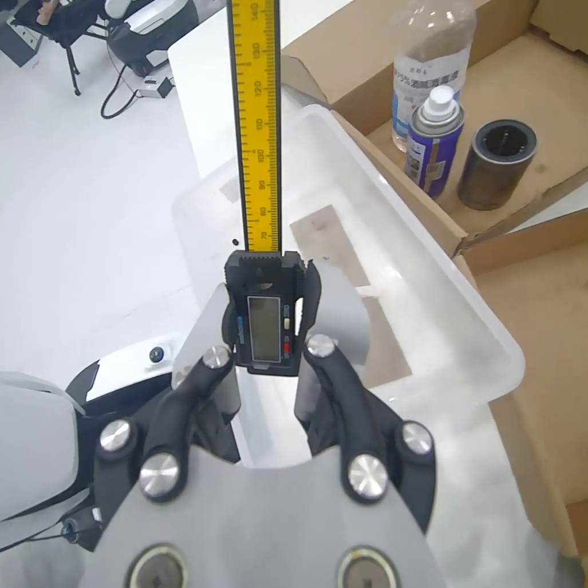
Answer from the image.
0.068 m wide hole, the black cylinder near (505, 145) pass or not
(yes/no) Yes.
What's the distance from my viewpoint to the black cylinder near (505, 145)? 0.236 m.
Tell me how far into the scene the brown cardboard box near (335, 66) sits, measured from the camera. 0.345 m.
